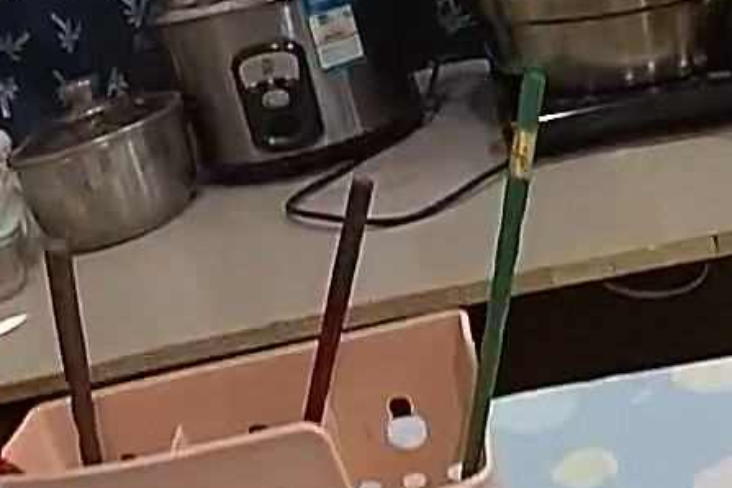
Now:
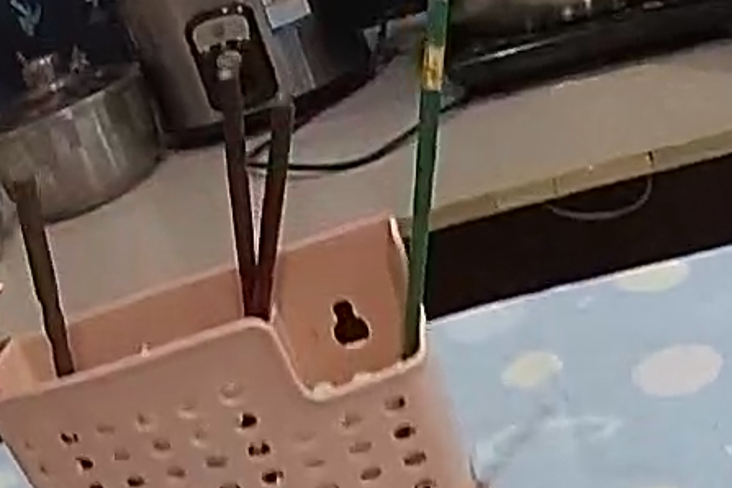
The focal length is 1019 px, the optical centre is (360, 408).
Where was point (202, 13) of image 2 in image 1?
[251, 48]
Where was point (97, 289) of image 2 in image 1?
[125, 338]
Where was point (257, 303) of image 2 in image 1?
[312, 405]
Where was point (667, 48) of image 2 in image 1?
[730, 121]
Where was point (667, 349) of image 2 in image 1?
[730, 458]
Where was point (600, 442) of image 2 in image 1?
out of view
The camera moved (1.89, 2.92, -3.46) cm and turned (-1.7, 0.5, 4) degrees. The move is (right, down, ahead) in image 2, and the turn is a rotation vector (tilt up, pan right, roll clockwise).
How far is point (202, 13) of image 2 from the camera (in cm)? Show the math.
Match in image 1: (251, 48)
Lens distortion: too large to triangulate
Depth ≈ 92.5 cm
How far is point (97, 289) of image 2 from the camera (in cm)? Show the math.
Match in image 1: (125, 338)
Lens distortion: too large to triangulate
Depth ≈ 79.5 cm
